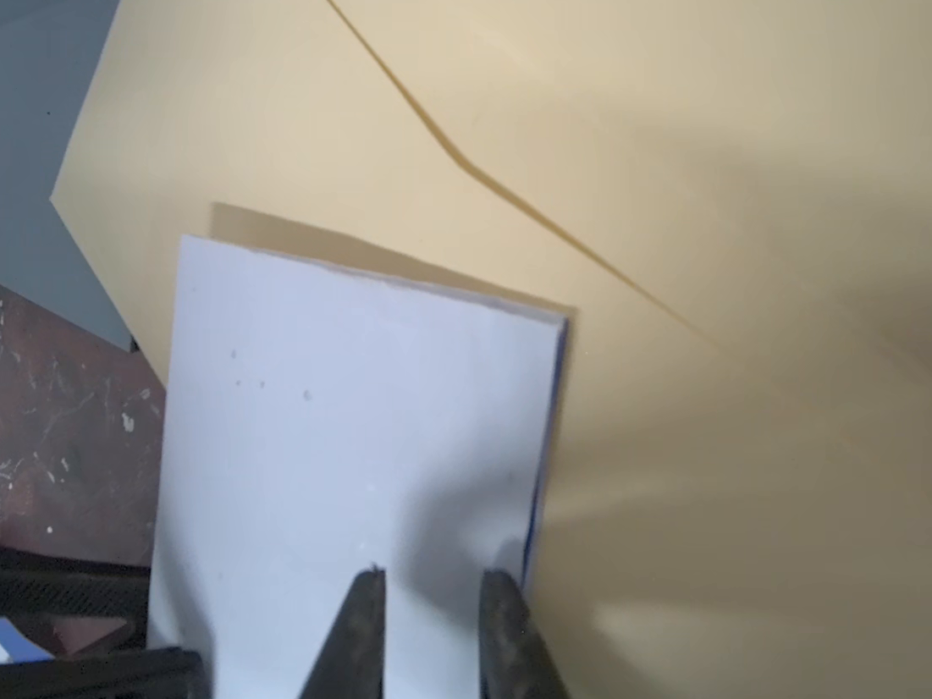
Prompt: How far must you still advance to be level with the envelope located at (600, 67), in cm?
Response: 2.5

Prompt: What planar nudge makes the fingers point straight at the paper located at (337, 419), in cm? Positive means right and down.
Response: -1.8, -1.8

Prompt: how much left or right till im lined up with the envelope located at (600, 67)
Use cm. Count right as positive.
Response: 2.4

Prompt: How deep is the paper located at (337, 419) relative to the fingertips, in the gripper's pointing direction, in cm?
Response: 2.0

